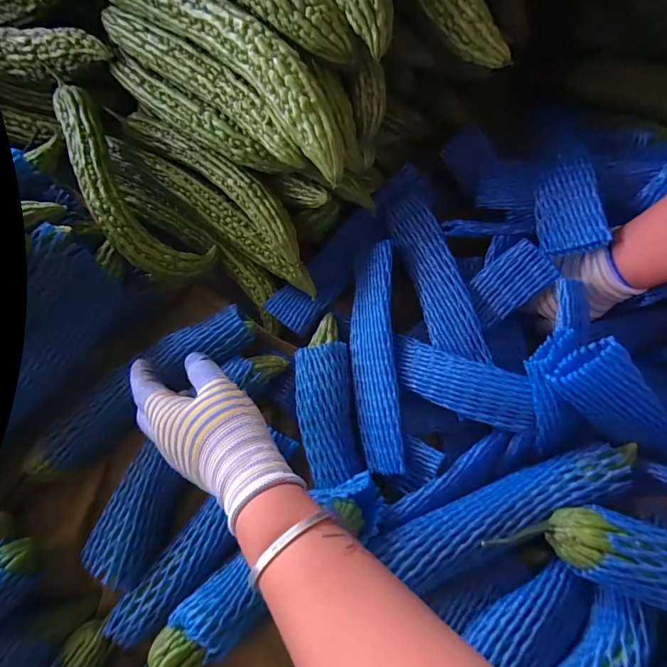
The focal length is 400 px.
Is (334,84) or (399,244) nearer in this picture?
(334,84)

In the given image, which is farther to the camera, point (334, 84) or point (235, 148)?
point (235, 148)

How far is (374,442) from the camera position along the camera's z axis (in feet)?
1.27

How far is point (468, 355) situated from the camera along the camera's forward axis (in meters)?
0.40

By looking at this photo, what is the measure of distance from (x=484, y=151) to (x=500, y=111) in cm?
7.0

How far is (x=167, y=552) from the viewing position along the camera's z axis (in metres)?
0.39

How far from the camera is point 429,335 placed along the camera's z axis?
1.372 feet

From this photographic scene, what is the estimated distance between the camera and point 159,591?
372mm

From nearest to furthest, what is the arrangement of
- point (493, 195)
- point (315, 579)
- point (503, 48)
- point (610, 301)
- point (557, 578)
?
point (315, 579) < point (503, 48) < point (557, 578) < point (610, 301) < point (493, 195)

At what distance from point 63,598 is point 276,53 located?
1.770ft

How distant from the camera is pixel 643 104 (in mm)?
419

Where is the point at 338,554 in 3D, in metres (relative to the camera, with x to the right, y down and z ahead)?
(0.003, 0.119, 0.216)

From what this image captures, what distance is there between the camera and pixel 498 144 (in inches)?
17.41

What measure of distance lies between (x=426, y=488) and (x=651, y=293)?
0.877ft

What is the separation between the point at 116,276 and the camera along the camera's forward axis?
1.406ft

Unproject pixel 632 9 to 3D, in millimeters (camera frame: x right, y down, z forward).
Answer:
(292, -317, 394)

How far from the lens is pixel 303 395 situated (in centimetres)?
40.2

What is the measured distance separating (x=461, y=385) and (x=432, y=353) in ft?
0.13

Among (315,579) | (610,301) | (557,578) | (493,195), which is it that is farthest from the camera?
(493,195)

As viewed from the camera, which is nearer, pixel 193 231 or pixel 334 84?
pixel 334 84

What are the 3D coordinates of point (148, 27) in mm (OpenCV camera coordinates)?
(-176, -293, 385)

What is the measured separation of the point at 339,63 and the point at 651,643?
0.53 m

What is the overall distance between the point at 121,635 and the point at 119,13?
588 millimetres
